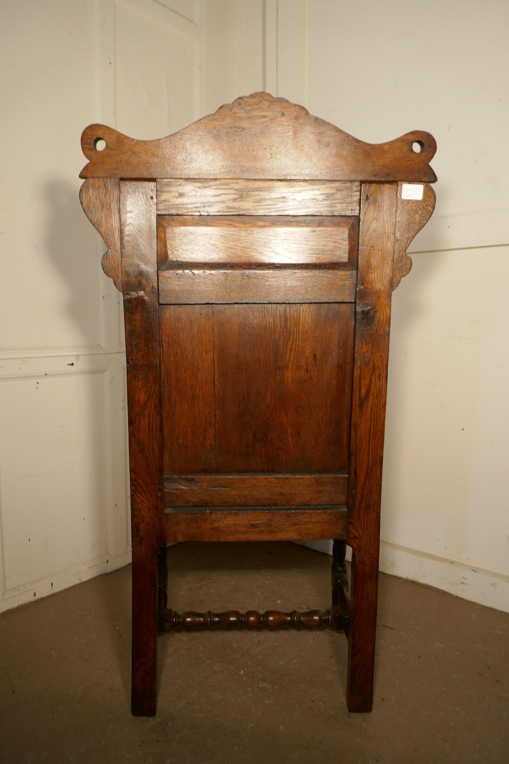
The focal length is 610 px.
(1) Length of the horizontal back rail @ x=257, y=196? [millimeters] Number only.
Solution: 369
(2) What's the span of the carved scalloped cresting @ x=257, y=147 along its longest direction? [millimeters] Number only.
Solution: 632
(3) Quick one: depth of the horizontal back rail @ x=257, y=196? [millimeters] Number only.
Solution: 1120
